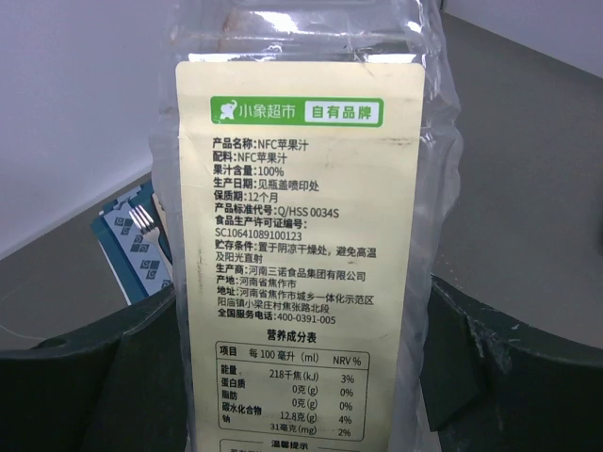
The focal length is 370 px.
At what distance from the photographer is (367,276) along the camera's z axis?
80 millimetres

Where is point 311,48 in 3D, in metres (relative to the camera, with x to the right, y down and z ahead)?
(0.001, -0.035, 0.072)

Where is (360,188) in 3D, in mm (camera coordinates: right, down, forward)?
(11, -8, 76)

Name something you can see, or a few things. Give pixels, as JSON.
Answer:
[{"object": "clear labelled plastic bottle", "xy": [297, 188]}]

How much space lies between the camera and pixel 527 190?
1.693ft

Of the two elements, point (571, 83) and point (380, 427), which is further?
point (571, 83)

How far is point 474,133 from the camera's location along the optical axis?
59.1 centimetres

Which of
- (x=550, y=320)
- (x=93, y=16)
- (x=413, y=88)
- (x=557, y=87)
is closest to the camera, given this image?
(x=413, y=88)

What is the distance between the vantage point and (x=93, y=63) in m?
0.54

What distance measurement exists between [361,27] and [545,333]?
0.07 m

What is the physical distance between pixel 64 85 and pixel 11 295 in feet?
1.09

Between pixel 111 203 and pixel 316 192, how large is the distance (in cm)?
65.1

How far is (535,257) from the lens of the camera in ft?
1.51

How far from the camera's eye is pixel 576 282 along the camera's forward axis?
1.434ft

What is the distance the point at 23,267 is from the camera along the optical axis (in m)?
0.59

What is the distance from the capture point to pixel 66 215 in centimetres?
64.8

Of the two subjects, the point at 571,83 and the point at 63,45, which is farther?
the point at 571,83

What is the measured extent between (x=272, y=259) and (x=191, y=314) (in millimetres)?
25
